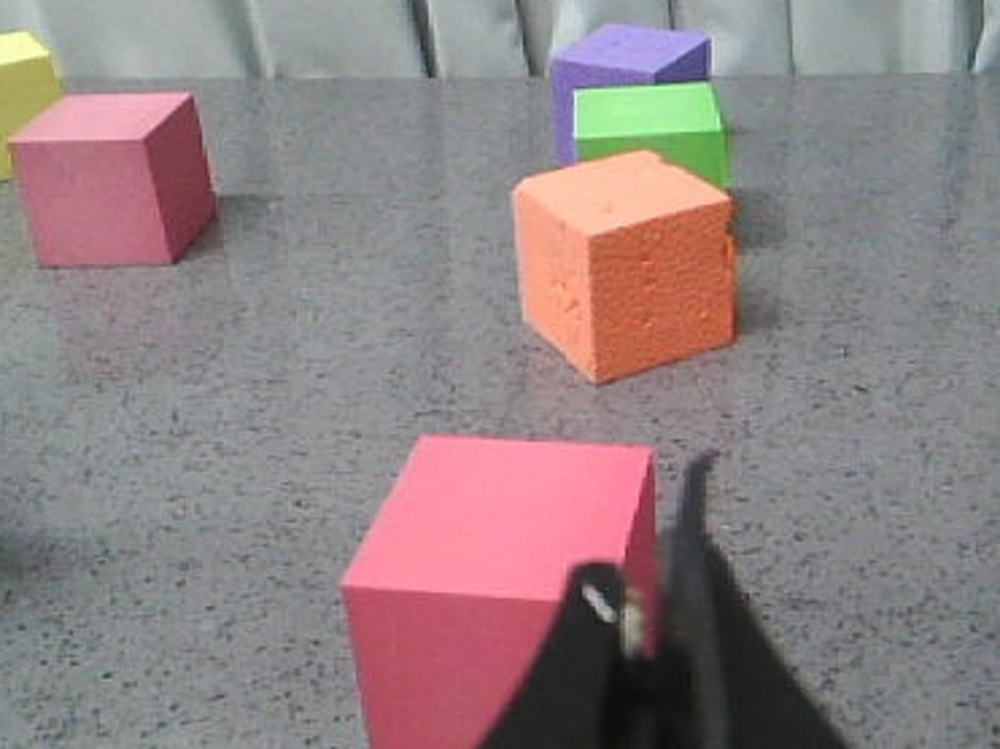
Operator: Reading the image from its top edge downward, does the purple cube at <618, 55> come before the red cube at <114, 184>?
Robot: yes
Operator: Would it be wrong to deny that the purple cube at <618, 55> is to the right of the red cube at <114, 184>, from the camera's perspective?
Robot: yes
Operator: Starting at the red cube at <114, 184> in the picture, which direction, right or left, leads horizontally to the purple cube at <618, 55>?
Robot: right
